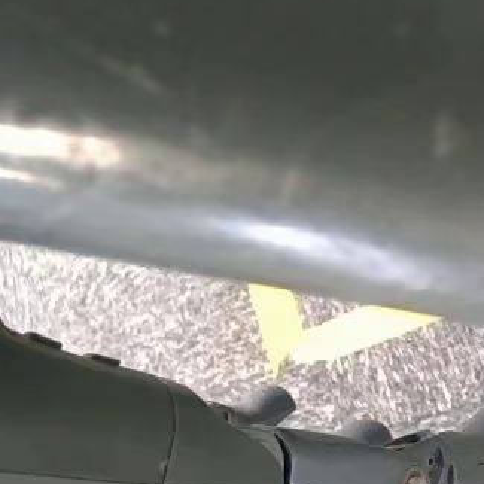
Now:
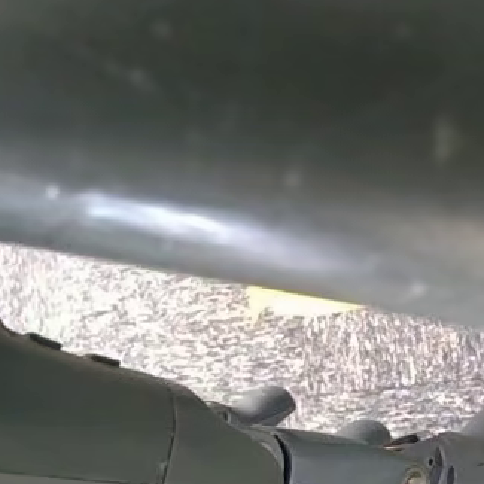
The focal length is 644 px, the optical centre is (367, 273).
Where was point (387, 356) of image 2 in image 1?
[419, 385]
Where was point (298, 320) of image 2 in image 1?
[321, 366]
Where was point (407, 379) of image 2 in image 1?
[442, 404]
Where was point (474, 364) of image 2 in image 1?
out of view
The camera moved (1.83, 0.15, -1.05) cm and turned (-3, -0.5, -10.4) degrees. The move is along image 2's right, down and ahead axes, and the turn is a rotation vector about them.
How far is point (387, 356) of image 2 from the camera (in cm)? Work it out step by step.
In image 1: (419, 385)
Lens distortion: small
Corrected for the turn = (419, 385) rotated by (3, 0.5, 10.4) degrees = (406, 359)
Shift in x = 406 - 387 = 19 px
Pixels from centre = 406 - 367 = 39 px
Depth = (focal length · move right - pixels from centre · move ahead) / shift = (644 · 1.83 - 39 · (-1.05)) / 19 = (1178.52 - (-40.95)) / 19 = 1219.47 / 19 = 64.2 cm
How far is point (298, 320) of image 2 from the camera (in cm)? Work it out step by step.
In image 1: (321, 366)
Lens distortion: small
Corrected for the turn = (321, 366) rotated by (3, 0.5, 10.4) degrees = (314, 323)
Shift in x = 314 - 298 = 16 px
Pixels from centre = 314 - 367 = -53 px
Depth = (focal length · move right - pixels from centre · move ahead) / shift = (644 · 1.83 - (-53) · (-1.05)) / 16 = (1178.52 - 55.65) / 16 = 1122.87 / 16 = 70.2 cm
